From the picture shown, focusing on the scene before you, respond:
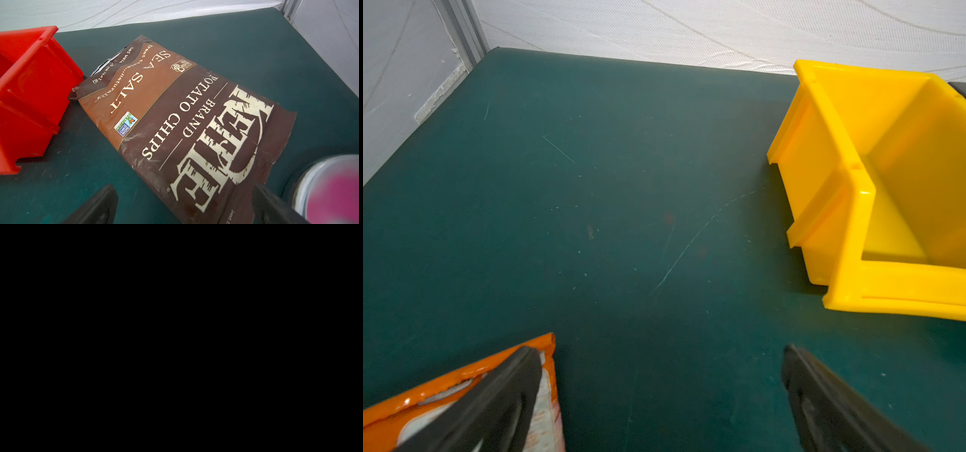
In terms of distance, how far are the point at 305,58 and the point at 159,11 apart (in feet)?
1.15

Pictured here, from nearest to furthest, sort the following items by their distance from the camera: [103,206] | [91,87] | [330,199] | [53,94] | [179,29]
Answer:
[103,206], [330,199], [53,94], [91,87], [179,29]

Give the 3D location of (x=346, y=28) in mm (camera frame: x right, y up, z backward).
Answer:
(304, 141, -247)

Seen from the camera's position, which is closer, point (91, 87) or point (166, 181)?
point (166, 181)

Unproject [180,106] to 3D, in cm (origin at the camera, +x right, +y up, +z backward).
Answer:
(0.2, 0.6, -18.0)

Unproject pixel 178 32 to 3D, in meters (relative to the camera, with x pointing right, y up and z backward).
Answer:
(-0.002, 0.187, -0.353)

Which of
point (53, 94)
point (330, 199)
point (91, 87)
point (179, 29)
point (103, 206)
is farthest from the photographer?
point (179, 29)

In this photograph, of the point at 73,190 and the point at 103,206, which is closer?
the point at 103,206

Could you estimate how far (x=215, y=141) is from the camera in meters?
0.16

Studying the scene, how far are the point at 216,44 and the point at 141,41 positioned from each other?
0.16m

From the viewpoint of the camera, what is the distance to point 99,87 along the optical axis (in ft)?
0.72

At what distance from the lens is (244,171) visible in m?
0.14

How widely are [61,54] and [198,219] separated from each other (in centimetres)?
26.2

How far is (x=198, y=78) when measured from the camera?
20.2cm

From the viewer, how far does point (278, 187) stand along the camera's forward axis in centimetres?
14.4

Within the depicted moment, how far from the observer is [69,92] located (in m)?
0.22

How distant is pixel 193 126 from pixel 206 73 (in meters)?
0.08

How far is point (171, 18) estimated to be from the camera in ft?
1.27

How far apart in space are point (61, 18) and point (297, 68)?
0.58m

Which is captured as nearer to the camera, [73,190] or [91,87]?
[73,190]

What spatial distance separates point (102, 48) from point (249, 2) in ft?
1.23

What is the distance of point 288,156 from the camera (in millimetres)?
160

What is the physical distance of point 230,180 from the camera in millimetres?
139
